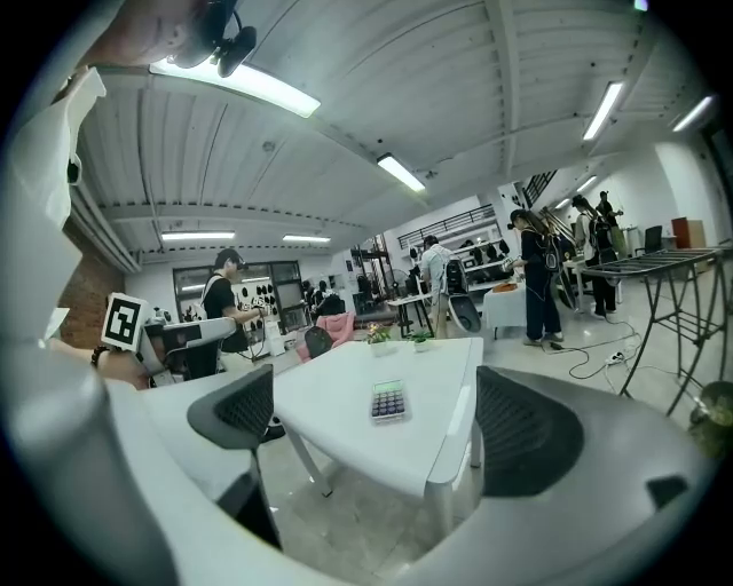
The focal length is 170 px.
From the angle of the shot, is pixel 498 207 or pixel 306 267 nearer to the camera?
pixel 498 207

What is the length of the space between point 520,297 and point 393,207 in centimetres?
334.6

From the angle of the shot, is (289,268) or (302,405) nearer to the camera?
(302,405)

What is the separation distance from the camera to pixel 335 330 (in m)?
2.348

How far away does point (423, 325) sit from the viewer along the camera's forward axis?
10.999ft

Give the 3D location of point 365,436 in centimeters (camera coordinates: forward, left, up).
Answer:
(30.2, 1.0, -32.2)

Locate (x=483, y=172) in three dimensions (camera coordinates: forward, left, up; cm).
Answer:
(285.4, -237.4, 240.5)

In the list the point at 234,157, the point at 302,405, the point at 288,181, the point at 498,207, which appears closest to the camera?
the point at 302,405

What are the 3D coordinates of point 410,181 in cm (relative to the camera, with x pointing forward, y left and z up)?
(234.1, -60.0, 158.8)

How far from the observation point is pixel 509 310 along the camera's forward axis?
6.208 feet

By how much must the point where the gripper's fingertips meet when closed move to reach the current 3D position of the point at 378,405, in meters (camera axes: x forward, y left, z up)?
(0.262, -0.026, -0.235)

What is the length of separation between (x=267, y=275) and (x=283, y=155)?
3.888 metres

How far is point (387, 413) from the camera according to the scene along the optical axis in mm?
336

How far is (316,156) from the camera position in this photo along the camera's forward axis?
1878 mm

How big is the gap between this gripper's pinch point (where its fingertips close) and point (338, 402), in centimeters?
46.1

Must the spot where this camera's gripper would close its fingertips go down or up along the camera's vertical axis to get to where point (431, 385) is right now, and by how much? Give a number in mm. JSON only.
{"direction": "down", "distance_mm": 227}

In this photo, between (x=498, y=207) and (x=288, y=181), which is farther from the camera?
(x=498, y=207)

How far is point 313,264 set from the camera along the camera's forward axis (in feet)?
16.551

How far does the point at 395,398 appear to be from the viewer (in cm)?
38.6

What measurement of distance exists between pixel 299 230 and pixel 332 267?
1643 millimetres

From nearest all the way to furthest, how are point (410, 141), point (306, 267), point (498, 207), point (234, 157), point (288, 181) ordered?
1. point (234, 157)
2. point (410, 141)
3. point (288, 181)
4. point (498, 207)
5. point (306, 267)

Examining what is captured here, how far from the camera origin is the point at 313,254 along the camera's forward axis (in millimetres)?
5112

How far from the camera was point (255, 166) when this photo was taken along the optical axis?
1.690 m

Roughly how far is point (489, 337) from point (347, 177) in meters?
3.313

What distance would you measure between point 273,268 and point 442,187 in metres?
5.034

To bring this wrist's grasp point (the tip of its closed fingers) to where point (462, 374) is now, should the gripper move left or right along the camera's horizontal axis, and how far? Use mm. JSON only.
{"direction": "right", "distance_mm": 273}

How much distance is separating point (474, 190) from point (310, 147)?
3499 mm
